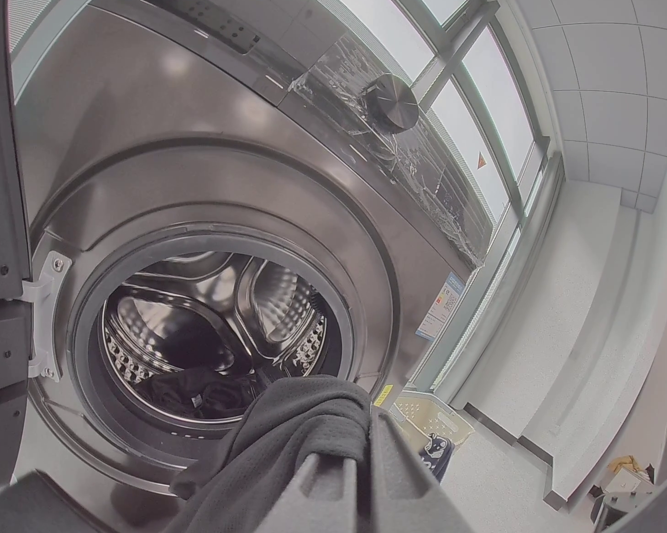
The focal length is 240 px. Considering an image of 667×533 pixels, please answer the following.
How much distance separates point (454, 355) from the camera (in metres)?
1.86

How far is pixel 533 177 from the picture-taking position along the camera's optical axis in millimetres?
1818

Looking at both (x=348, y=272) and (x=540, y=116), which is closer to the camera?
(x=348, y=272)

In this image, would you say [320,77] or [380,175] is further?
[380,175]

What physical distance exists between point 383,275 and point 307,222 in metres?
0.12

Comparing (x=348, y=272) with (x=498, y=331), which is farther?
(x=498, y=331)

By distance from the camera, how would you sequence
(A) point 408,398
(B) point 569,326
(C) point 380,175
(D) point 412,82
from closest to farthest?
(C) point 380,175 < (A) point 408,398 < (D) point 412,82 < (B) point 569,326

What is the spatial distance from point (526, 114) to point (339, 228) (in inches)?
104.85

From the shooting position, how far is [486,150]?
1479 mm

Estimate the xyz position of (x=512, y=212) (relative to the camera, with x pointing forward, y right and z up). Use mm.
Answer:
(1860, 1682, 550)

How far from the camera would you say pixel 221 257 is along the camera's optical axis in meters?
0.45

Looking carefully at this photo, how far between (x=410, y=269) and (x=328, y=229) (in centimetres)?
12.2

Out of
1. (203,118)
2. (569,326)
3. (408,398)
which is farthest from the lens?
(569,326)

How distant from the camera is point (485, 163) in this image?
4.965 feet

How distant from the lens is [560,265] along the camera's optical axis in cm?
169.8

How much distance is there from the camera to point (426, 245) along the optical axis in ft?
0.95

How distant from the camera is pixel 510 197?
1819 millimetres

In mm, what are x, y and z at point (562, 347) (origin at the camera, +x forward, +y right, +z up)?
(1454, 2024, -692)

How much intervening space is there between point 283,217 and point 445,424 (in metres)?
1.02

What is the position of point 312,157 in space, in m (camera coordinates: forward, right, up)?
(0.199, -0.020, 0.096)

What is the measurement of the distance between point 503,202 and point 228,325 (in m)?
2.33

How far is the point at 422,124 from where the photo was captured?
240 millimetres

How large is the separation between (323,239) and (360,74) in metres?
0.17
